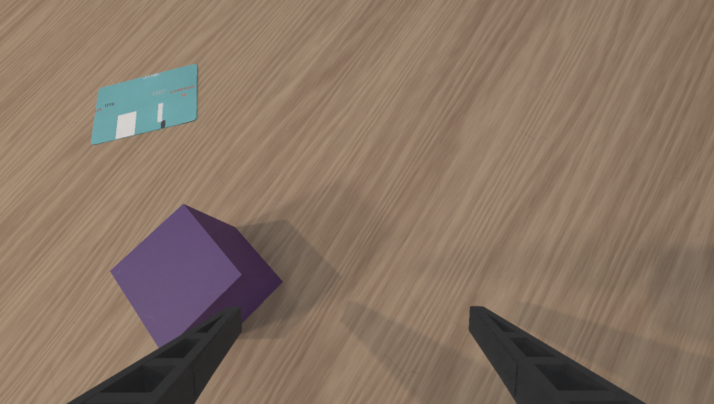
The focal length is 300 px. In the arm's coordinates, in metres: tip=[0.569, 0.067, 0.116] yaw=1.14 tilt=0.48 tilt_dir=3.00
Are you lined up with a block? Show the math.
Block: at (192, 274)
Going straight down, the gripper lands at: (367, 314)
Error right in the image ≈ -0.073 m
Error up in the image ≈ 0.018 m
Image right, in the arm's axes = (cos(yaw), sin(yaw)) = (cos(1.14), sin(1.14)) = (0.418, 0.909)
Image up, in the arm's axes = (-sin(yaw), cos(yaw)) = (-0.909, 0.418)
Move = error right × image right + error up × image up = -0.073 × (0.418, 0.909) + 0.018 × (-0.909, 0.418) = (-0.047, -0.059) m
Goal = tip + move = (0.569, 0.067) + (-0.047, -0.059) = (0.522, 0.008) m
Length of the move = √((-0.047)² + (-0.059)²) = 0.075 m
Lined up (within 0.02 m)? 0.075 ≥ 0.02, so no
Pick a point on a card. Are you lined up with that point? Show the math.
Card: at (146, 104)
Going straight down, the gripper lands at: (367, 314)
Error right in the image ≈ -0.170 m
Error up in the image ≈ 0.153 m
Image right, in the arm's axes = (cos(yaw), sin(yaw)) = (cos(1.14), sin(1.14)) = (0.418, 0.909)
Image up, in the arm's axes = (-sin(yaw), cos(yaw)) = (-0.909, 0.418)
Move = error right × image right + error up × image up = -0.170 × (0.418, 0.909) + 0.153 × (-0.909, 0.418) = (-0.210, -0.091) m
Goal = tip + move = (0.569, 0.067) + (-0.210, -0.091) = (0.359, -0.024) m
Length of the move = √((-0.210)² + (-0.091)²) = 0.229 m
Lined up (within 0.02 m)? 0.229 ≥ 0.02, so no
